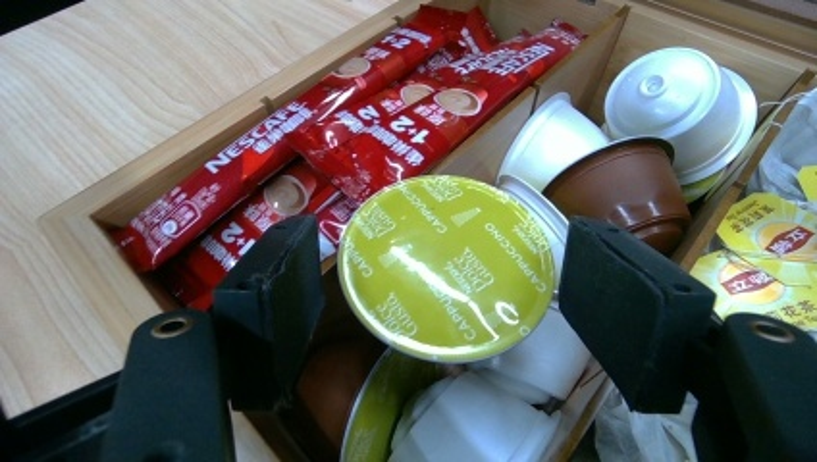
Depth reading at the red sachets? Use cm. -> Approx. 14.6 cm.
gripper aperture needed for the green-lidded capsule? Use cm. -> Approx. 4.6 cm.
